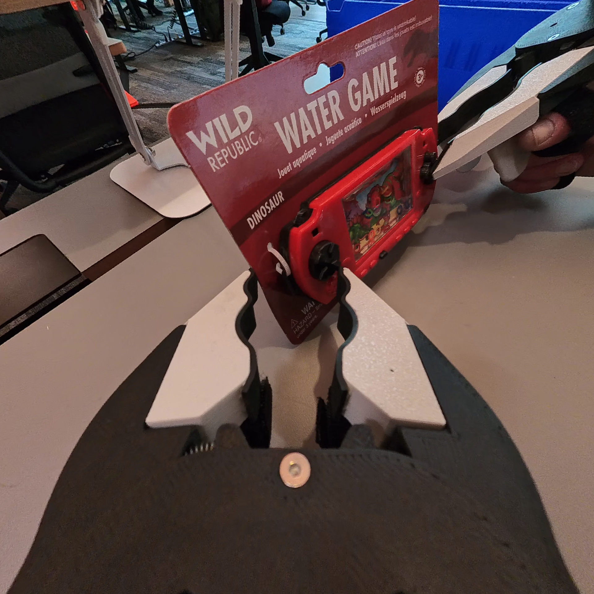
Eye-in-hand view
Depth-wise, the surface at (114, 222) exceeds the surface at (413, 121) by 4.0 inches.
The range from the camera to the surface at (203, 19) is 125.9 inches.
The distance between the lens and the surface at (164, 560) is 1.5 inches.
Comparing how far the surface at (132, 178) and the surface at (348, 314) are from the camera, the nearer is the surface at (348, 314).
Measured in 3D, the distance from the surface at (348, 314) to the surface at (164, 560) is 3.2 inches.
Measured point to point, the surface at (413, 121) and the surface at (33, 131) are 50.5 inches apart.
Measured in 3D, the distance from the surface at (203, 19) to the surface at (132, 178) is 180.6 inches.
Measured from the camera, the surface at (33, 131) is 33.8 inches away.
